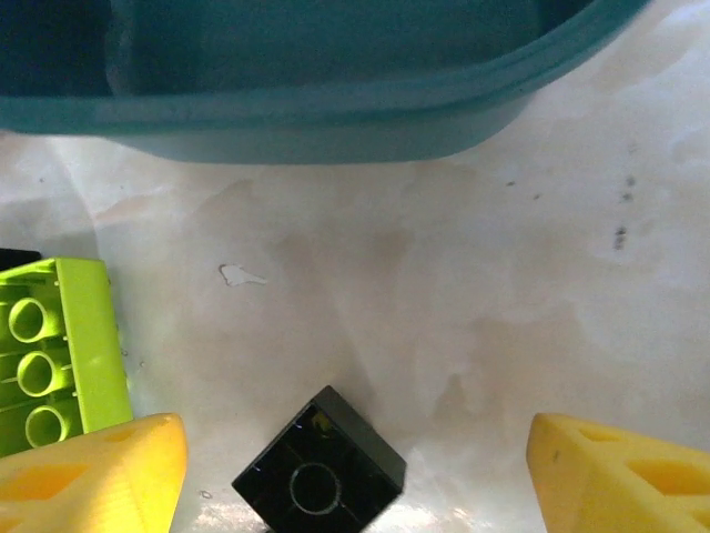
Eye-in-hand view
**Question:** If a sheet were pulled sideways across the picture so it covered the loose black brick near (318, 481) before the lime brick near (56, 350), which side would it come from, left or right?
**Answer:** right

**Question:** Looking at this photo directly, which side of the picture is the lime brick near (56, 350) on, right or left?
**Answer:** left

